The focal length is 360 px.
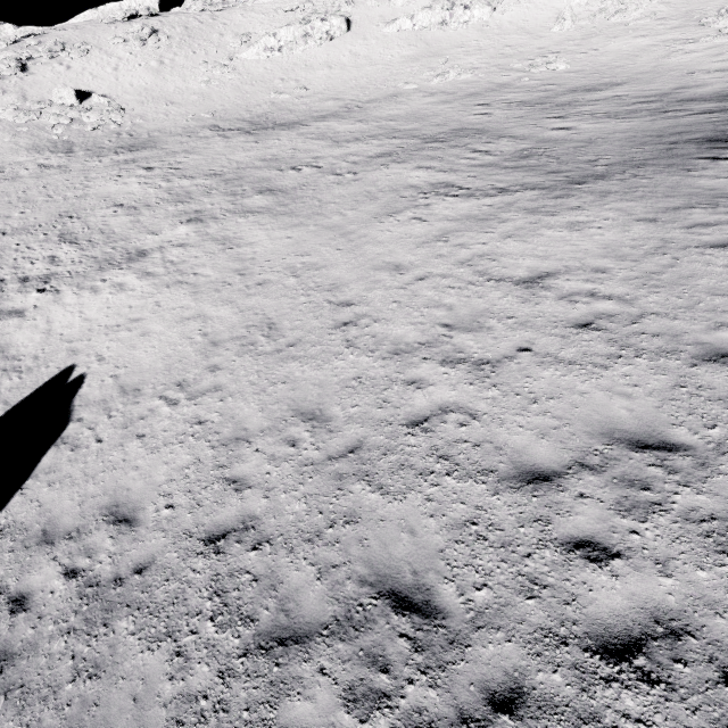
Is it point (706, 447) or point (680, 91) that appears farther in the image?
point (680, 91)

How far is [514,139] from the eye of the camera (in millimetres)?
18594

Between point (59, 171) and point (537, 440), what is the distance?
3464 centimetres

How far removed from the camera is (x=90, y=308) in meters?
14.0

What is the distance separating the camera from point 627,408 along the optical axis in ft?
19.9

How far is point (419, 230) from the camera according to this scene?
13.1m

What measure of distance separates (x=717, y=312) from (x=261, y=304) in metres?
11.5

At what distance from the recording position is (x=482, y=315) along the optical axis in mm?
8906

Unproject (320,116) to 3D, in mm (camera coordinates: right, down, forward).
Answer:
(-3673, -20752, 30531)

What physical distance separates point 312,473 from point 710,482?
602 centimetres

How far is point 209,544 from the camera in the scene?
6387mm

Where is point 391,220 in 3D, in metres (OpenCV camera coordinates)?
(1.09, -5.61, 14.20)

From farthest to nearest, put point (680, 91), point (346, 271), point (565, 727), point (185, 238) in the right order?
1. point (680, 91)
2. point (185, 238)
3. point (346, 271)
4. point (565, 727)

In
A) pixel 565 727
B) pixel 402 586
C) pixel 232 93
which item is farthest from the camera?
pixel 232 93

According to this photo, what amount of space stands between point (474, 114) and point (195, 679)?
3082cm

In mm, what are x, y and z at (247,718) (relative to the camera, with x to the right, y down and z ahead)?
(-1410, 4285, 4402)

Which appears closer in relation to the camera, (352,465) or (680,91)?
(352,465)

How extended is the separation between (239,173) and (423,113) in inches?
595

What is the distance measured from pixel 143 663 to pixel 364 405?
5352mm

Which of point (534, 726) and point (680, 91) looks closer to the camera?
point (534, 726)

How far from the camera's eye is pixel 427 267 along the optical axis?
1113cm

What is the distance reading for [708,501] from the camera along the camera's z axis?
4742 mm

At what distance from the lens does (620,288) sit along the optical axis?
8.36m
